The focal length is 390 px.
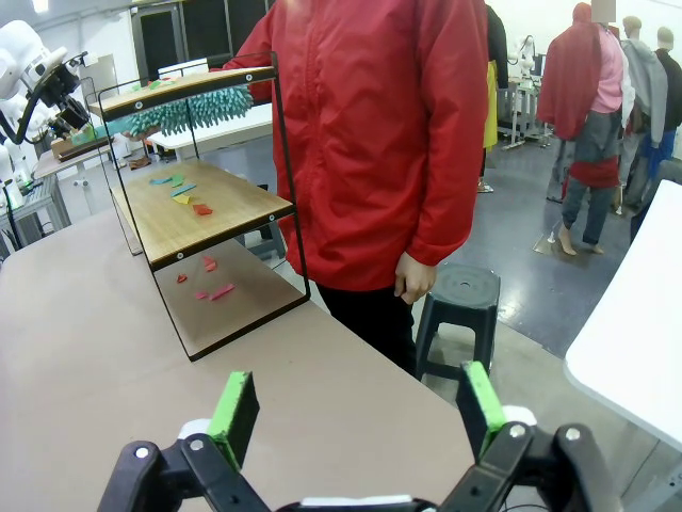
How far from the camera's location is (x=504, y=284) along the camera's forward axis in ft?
6.419

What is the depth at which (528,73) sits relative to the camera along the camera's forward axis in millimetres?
3833

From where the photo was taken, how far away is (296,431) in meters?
0.395

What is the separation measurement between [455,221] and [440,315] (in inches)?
30.73

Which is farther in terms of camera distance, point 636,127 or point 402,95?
point 636,127

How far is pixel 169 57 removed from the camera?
505.3 cm

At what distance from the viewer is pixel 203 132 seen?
1.844 meters

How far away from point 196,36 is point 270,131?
495.4cm

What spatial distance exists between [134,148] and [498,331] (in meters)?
5.800

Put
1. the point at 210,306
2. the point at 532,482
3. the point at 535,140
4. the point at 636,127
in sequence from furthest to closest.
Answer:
the point at 535,140 → the point at 636,127 → the point at 210,306 → the point at 532,482

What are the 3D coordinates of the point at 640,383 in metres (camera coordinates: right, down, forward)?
(0.397, 0.156, 0.380)

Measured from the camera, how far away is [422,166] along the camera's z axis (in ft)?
1.911

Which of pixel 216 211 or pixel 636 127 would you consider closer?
pixel 216 211

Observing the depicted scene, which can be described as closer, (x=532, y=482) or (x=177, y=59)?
(x=532, y=482)

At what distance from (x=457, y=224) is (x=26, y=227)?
9.274 ft

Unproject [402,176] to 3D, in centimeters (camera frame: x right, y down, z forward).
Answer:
(9.4, -13.9, 57.9)

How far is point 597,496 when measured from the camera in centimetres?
6.2

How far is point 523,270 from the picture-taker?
2.046 m

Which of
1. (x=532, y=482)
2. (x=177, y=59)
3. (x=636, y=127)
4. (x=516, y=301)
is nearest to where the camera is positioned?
(x=532, y=482)

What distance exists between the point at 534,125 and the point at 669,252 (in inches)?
176.90

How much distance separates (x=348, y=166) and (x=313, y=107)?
0.115 metres

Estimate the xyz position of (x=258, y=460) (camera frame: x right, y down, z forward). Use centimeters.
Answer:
(-8.8, 20.6, 36.5)

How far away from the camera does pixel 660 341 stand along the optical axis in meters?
0.430
